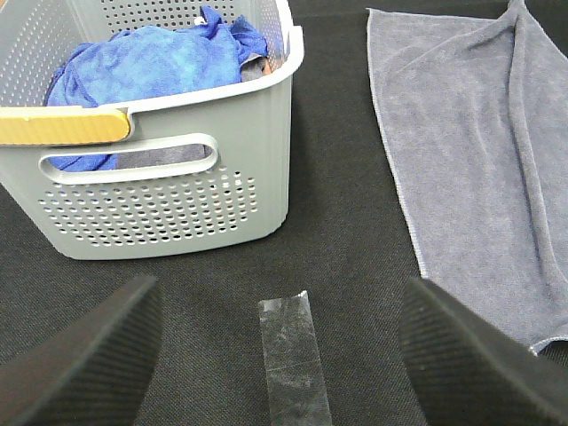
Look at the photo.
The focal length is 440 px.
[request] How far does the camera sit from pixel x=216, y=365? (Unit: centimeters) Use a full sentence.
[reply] Pixel x=216, y=365 has a depth from the camera of 35.1 centimeters.
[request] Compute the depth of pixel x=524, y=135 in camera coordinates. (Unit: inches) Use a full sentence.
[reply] From the lens, pixel x=524, y=135 is about 20.1 inches away.
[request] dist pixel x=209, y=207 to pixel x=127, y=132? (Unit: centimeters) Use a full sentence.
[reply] The actual distance between pixel x=209, y=207 and pixel x=127, y=132 is close to 11.2 centimeters.
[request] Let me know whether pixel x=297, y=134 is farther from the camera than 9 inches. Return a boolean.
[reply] True
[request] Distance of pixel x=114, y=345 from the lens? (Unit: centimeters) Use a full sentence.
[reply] Pixel x=114, y=345 has a depth from the camera of 8.9 centimeters.
